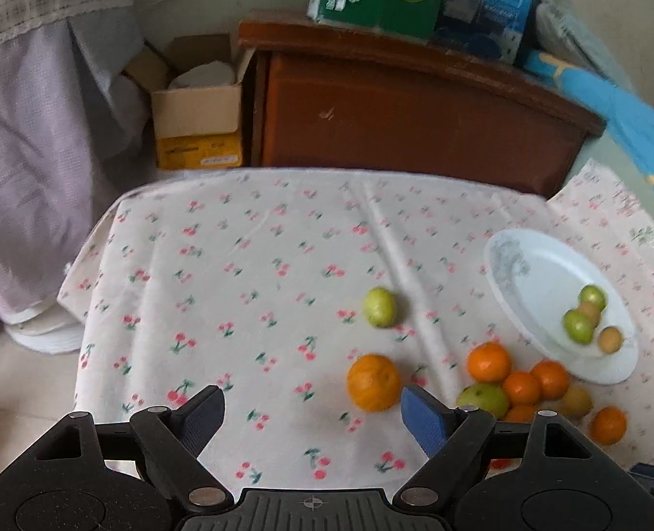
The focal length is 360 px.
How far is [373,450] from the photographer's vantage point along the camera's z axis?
0.622 ft

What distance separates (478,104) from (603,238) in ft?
0.837

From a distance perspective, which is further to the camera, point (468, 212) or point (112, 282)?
point (468, 212)

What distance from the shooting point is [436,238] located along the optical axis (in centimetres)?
35.4

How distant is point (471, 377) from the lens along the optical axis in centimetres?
23.7

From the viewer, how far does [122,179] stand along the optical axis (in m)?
0.466

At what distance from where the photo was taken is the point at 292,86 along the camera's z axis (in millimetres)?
341

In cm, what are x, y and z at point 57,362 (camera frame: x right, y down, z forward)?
(-49.1, 16.3, 50.7)

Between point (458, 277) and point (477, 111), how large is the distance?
0.217m

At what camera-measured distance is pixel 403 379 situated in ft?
0.755

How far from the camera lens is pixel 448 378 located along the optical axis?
9.25 inches

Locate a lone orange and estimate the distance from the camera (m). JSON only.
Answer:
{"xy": [372, 381], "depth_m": 0.198}

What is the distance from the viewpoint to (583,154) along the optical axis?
440 millimetres

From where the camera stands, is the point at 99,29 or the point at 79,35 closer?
the point at 79,35

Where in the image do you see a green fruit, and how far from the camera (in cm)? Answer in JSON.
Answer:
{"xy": [380, 306], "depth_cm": 25.3}

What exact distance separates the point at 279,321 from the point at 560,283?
30.5 centimetres

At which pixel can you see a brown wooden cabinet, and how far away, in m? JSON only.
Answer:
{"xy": [410, 114], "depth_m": 0.379}

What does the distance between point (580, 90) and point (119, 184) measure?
2.387ft

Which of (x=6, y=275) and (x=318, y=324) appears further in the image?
(x=6, y=275)

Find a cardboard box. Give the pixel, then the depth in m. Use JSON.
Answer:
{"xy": [198, 110], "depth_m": 0.451}

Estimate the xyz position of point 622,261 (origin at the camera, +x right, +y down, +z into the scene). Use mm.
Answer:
(398, -18, 369)
